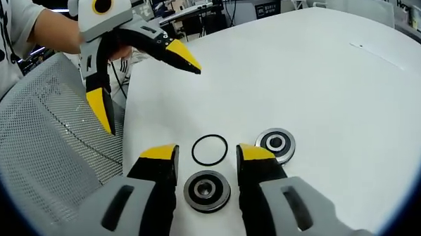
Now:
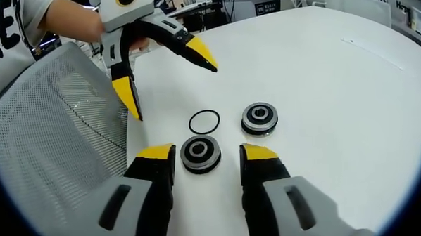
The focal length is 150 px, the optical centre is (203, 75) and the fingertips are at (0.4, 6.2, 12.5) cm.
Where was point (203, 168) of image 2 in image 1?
[211, 210]
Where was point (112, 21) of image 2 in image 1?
[90, 30]
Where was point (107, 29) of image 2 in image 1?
[86, 39]
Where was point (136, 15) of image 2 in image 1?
[115, 22]
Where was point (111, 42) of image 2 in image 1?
[89, 52]
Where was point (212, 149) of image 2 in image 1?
[221, 189]
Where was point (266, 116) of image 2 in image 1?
[283, 148]
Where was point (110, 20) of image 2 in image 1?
[88, 30]
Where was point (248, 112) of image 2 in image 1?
[261, 140]
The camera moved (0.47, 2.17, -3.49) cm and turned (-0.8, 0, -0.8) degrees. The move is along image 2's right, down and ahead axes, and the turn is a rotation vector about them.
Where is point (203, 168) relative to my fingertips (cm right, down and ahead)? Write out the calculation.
In image 1: (211, 210)
Lens distortion: too large to triangulate
Depth by eye ≈ 12.4 cm
Right of the camera ≈ 0.1 cm
Down from the camera ≈ 9.0 cm
Offset = (right, down, depth) - fingertips = (0.1, 9.0, 12.4) - (0.4, 6.2, 12.5) = (-0.3, 2.8, -0.1) cm
If I closed now, would that point be between the fingertips? no
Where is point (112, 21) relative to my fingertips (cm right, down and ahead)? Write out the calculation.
In image 1: (90, 30)
Lens distortion: too large to triangulate
Depth by eye ≈ 15.6 cm
Right of the camera ≈ -11.6 cm
Down from the camera ≈ -7.0 cm
Offset = (right, down, depth) - fingertips = (-11.6, -7.0, 15.6) - (0.4, 6.2, 12.5) = (-12.0, -13.2, 3.1) cm
If I closed now, would that point be between the fingertips? no
